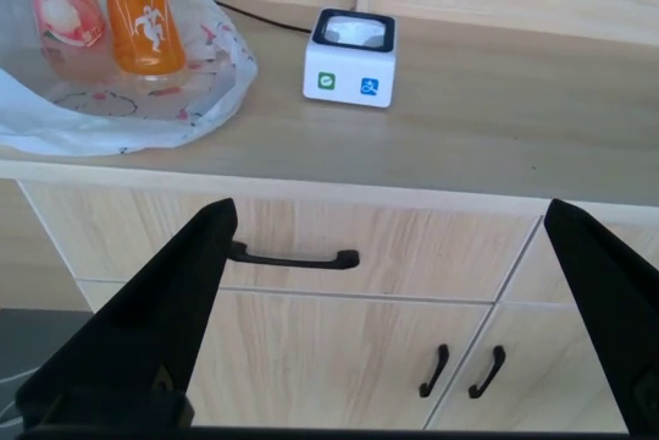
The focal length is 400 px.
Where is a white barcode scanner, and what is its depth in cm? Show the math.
Pixel: (353, 43)
Edges: (306, 51), (395, 63)
Size in the image = sqrt((395 - 306)**2 + (63 - 51)**2) = 90 px
True size ~ 9.1 cm
Distance = focal length * true size / size in the image = 400 * 9.1 / 90 = 40.4 cm
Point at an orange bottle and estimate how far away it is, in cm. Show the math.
Pixel: (149, 53)
Edges: (113, 41), (177, 33)
Size in the image = sqrt((177 - 113)**2 + (41 - 33)**2) = 64 px
True size ~ 6.0 cm
Distance = focal length * true size / size in the image = 400 * 6.0 / 64 = 37.5 cm
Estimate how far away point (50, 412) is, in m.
0.062
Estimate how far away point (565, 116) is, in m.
0.474
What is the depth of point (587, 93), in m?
0.531
